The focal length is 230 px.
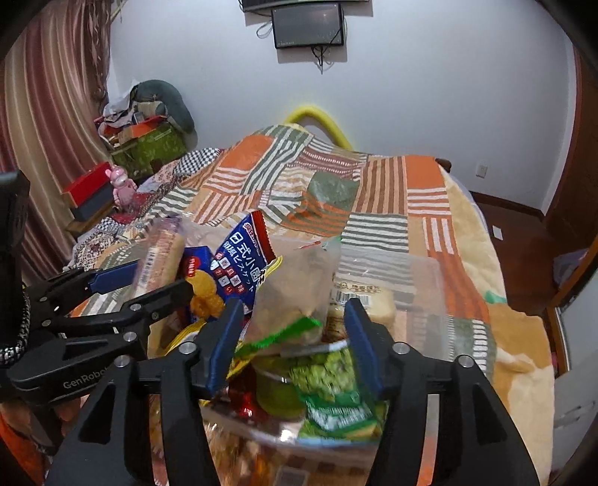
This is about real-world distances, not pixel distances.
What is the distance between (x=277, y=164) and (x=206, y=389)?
0.591 m

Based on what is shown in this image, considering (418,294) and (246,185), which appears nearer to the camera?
(418,294)

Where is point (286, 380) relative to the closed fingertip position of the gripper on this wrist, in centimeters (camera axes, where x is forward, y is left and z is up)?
(-0.4, 0.5, -4.4)

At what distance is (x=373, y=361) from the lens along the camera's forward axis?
0.071m

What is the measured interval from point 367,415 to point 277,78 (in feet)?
5.115

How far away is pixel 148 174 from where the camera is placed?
126.8 centimetres

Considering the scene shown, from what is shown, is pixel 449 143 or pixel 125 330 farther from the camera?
pixel 449 143

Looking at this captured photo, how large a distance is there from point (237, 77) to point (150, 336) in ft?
5.216

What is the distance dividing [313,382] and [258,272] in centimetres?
11.0

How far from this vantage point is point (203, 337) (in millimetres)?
85

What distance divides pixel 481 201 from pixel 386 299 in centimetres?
183.0

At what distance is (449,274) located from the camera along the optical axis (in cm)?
26.7

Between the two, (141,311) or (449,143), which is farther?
(449,143)

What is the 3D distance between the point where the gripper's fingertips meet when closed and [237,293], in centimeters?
7.0

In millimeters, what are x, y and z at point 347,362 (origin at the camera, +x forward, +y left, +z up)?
(108, -29, -60)

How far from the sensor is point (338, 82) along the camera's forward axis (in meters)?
1.094

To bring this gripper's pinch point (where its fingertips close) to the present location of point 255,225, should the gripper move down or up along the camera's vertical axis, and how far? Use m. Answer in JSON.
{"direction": "up", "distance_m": 0.056}

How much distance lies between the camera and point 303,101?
123.1cm

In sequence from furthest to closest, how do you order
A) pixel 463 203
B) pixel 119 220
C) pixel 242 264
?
pixel 119 220
pixel 463 203
pixel 242 264

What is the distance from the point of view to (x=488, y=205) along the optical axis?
1.275 metres

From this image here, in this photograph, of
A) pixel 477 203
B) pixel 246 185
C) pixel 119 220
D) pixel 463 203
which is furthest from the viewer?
pixel 477 203

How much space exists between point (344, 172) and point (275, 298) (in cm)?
54.9

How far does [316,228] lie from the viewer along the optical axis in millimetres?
433

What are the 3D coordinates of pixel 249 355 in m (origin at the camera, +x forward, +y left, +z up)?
(0.133, 0.027, -0.067)

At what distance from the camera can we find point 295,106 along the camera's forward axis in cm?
126.5

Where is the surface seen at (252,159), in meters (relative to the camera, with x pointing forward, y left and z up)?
(0.634, 0.117, 0.260)

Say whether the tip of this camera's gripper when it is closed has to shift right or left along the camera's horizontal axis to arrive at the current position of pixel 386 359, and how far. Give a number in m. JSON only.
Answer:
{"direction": "right", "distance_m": 0.033}
